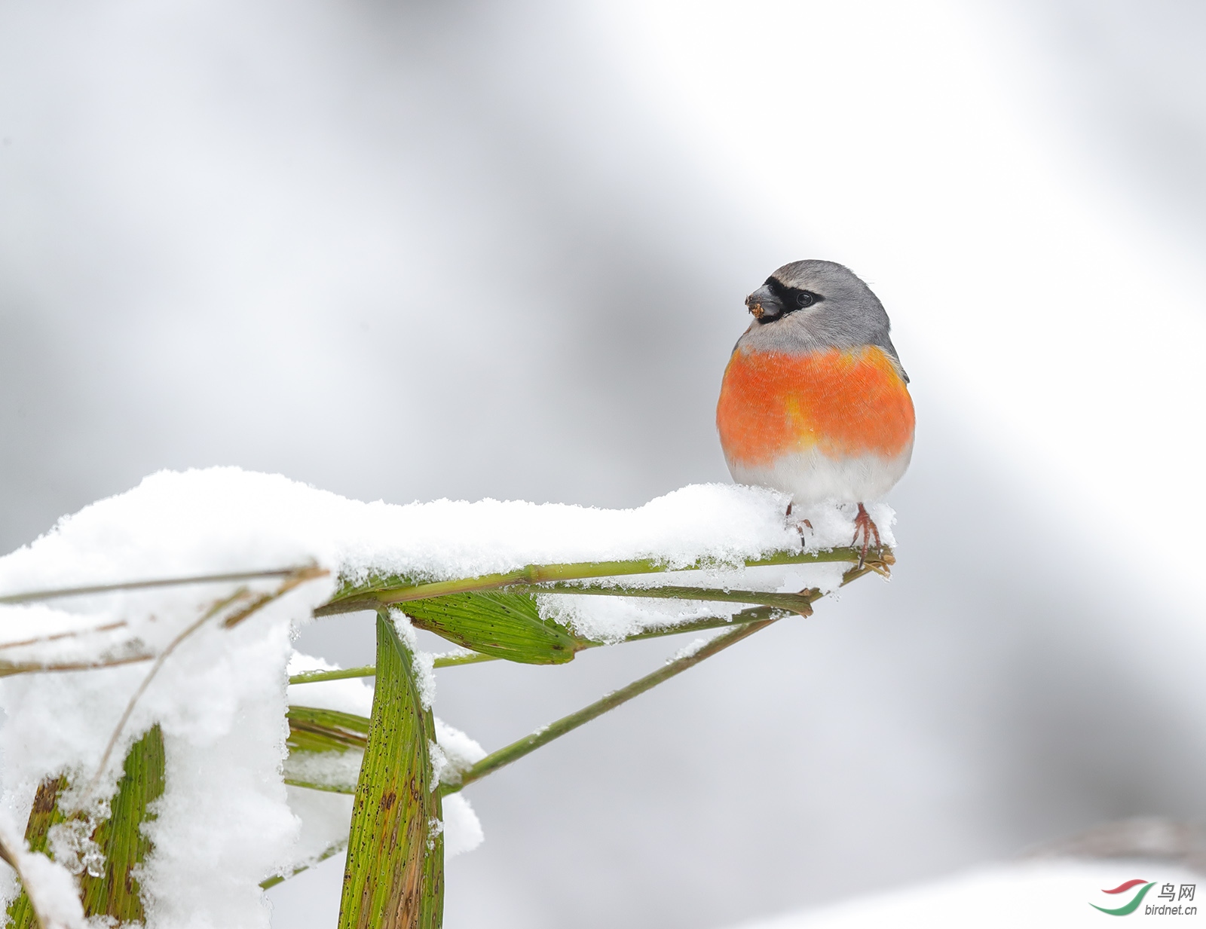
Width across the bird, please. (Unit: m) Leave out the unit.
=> 0.067
